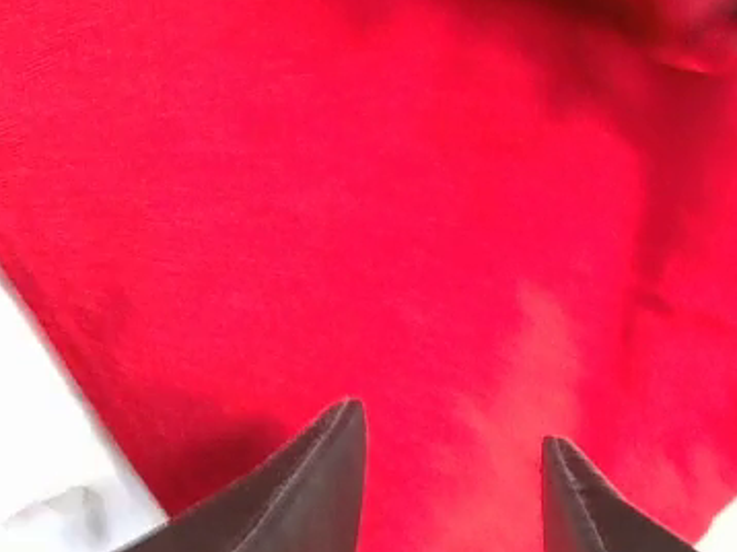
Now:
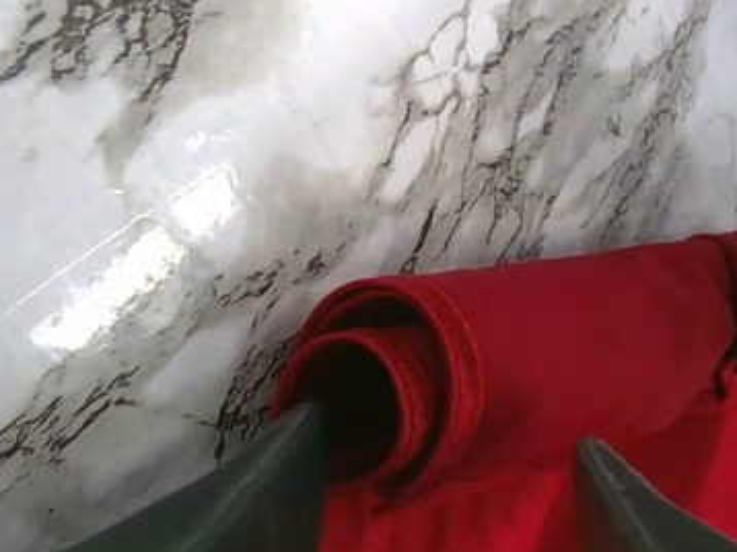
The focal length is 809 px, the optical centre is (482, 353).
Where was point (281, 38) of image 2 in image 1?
out of view
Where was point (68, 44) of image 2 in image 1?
out of view
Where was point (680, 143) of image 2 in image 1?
out of view
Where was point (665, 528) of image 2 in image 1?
on the gripper
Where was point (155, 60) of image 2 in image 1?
out of view
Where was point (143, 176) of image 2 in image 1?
out of view
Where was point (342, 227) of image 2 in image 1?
out of view
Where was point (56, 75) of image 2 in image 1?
out of view
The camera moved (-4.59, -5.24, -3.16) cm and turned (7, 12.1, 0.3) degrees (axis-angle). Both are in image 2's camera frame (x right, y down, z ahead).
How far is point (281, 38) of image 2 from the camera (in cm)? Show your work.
Match in image 1: out of view, so can't triangulate
Depth ≈ 15.1 cm
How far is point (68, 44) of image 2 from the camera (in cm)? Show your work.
Match in image 1: out of view, so can't triangulate
Depth ≈ 12.3 cm
